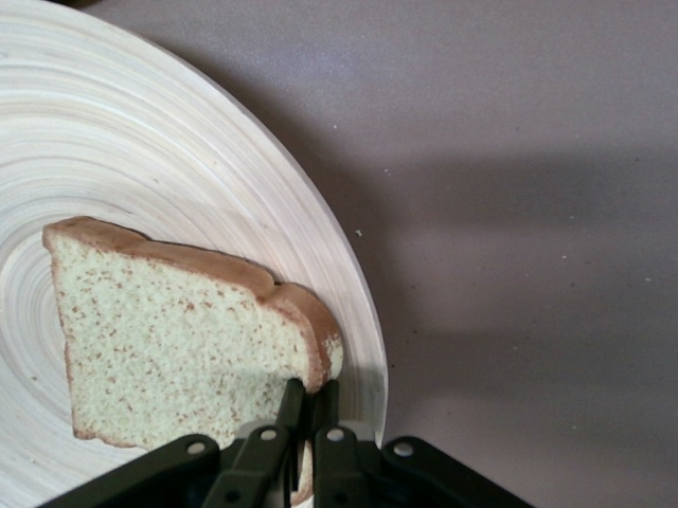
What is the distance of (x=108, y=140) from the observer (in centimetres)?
16.5

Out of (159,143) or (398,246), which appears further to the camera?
(398,246)

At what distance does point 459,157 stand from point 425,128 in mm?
18

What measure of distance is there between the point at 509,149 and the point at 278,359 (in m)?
0.121

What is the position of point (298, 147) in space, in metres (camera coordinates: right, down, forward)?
(-0.019, -0.047, 0.177)

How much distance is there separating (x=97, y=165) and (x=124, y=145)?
20mm

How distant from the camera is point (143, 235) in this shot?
7.31 inches

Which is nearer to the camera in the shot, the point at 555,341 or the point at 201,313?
the point at 201,313

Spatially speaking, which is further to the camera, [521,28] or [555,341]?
[555,341]

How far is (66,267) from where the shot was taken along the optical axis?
16.6 centimetres

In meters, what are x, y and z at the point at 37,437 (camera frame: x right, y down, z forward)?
(-0.178, 0.106, 0.237)

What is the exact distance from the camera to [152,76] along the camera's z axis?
0.459 feet

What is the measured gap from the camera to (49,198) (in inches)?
7.38

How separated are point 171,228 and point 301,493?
0.398 ft

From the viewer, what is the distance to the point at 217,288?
150mm

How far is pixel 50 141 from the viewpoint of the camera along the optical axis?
0.171 meters

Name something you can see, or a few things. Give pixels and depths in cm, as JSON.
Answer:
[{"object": "plate", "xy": [159, 170], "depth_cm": 16.6}]

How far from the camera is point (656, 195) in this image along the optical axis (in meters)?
0.158
